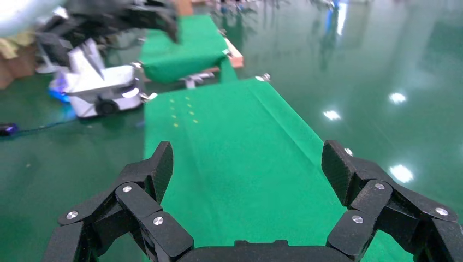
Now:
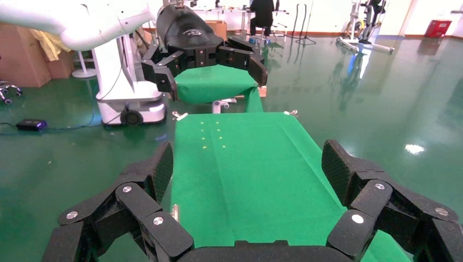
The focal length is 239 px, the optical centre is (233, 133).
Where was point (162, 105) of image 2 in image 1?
[136, 89]
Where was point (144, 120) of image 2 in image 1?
[121, 107]
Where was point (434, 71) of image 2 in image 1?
[412, 17]
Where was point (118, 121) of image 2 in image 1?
[94, 113]
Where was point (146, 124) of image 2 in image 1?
[123, 111]
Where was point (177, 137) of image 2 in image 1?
[147, 119]
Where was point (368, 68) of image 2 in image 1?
[346, 22]
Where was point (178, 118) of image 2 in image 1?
[147, 99]
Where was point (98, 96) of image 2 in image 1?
[66, 89]
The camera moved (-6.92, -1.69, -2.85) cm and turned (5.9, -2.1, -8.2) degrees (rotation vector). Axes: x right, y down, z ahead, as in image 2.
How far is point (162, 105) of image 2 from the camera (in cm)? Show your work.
In image 1: (136, 89)
Lens distortion: small
With the camera's turn undone = (136, 89) rotated by (-5.9, 2.1, 8.2) degrees = (153, 102)
Parallax in x = 153 - 162 = -9 px, too small to triangulate
Estimated depth ~ 210.2 cm
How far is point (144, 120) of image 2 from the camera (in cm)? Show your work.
In image 1: (121, 107)
Lens distortion: small
With the camera's turn undone = (121, 107) rotated by (-5.9, 2.1, 8.2) degrees = (135, 117)
Parallax in x = 135 - 144 = -9 px, too small to triangulate
Estimated depth ~ 207.7 cm
